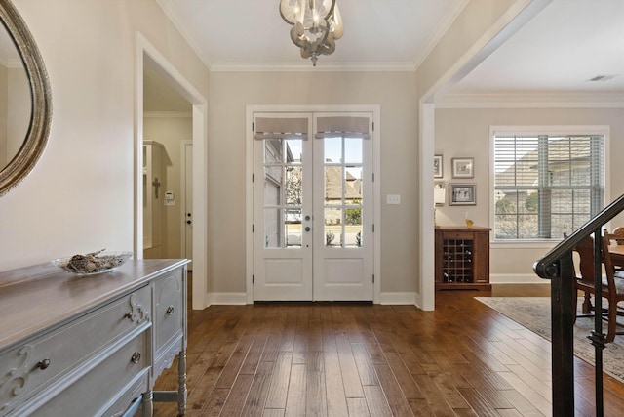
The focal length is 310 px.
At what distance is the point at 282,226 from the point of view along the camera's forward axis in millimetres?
3699

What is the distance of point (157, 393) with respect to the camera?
1.74 metres

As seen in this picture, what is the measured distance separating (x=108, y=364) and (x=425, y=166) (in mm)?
3280

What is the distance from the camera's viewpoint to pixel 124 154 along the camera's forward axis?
77.8 inches

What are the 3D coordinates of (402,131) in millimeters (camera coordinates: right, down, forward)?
(1077, -919, 3645)

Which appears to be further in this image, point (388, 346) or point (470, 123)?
point (470, 123)

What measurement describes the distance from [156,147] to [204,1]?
3119 millimetres

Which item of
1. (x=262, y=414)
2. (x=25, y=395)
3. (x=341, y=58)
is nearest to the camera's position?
(x=25, y=395)

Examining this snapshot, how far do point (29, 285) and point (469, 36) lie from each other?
3.13 meters

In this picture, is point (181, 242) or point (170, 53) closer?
point (170, 53)

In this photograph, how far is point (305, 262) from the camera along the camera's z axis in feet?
12.1

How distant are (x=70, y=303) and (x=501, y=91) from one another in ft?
17.9

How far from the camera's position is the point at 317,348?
2.49m

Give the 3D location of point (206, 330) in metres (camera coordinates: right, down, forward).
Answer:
(-0.99, 1.14, 2.86)

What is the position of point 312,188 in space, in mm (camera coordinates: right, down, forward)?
(6, -234, 3666)

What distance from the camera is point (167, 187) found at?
17.5ft

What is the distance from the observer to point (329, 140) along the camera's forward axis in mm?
3676

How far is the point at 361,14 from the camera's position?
2.67m

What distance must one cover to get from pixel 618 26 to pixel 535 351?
3.14 m

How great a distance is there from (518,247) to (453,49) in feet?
11.2

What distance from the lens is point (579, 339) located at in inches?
104

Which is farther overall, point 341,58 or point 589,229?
point 341,58

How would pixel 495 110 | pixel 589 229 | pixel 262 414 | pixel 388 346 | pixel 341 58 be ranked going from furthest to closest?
1. pixel 495 110
2. pixel 341 58
3. pixel 388 346
4. pixel 262 414
5. pixel 589 229
